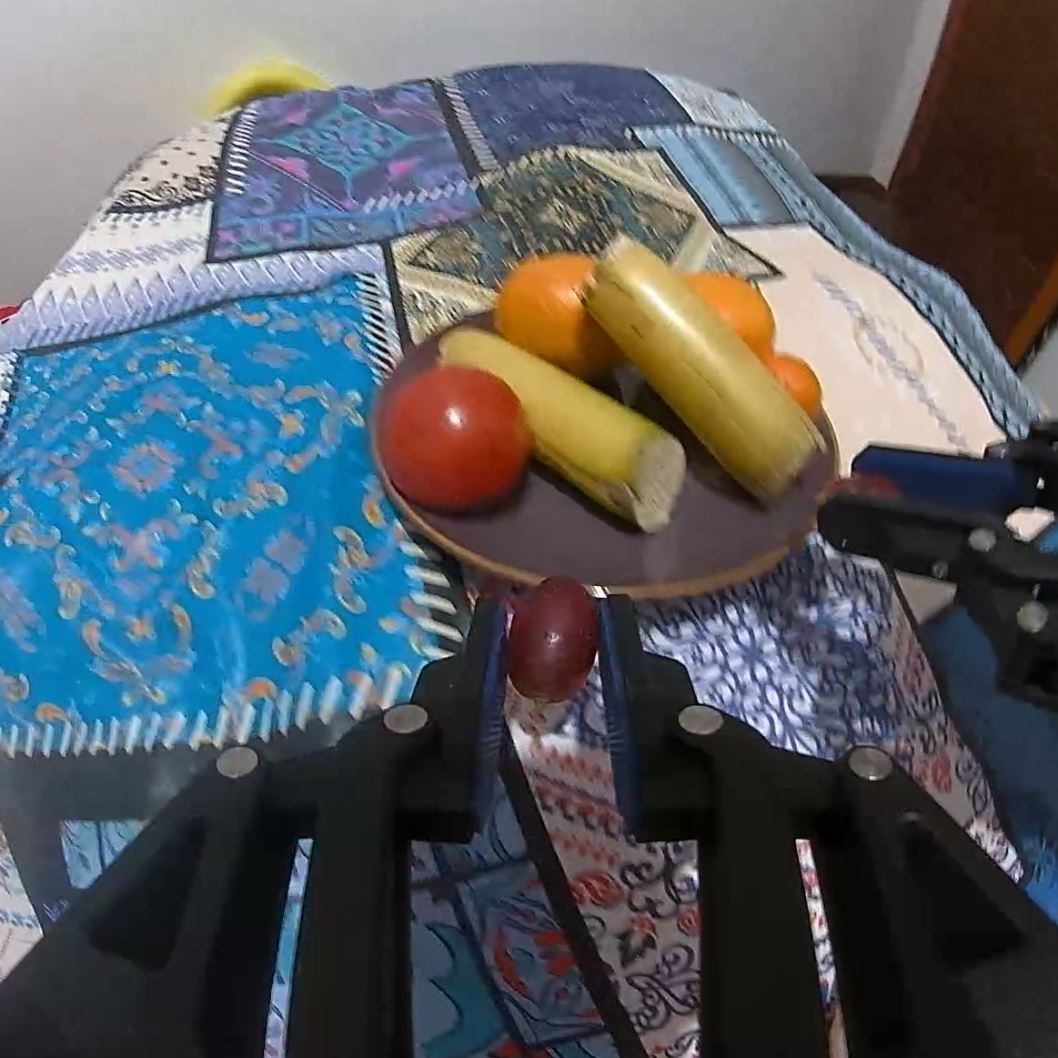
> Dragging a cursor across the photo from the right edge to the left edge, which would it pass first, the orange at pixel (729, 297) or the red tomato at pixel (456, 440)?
The orange.
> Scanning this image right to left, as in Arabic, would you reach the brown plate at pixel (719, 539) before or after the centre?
Before.
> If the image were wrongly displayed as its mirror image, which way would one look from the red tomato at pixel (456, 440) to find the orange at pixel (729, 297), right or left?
Left.
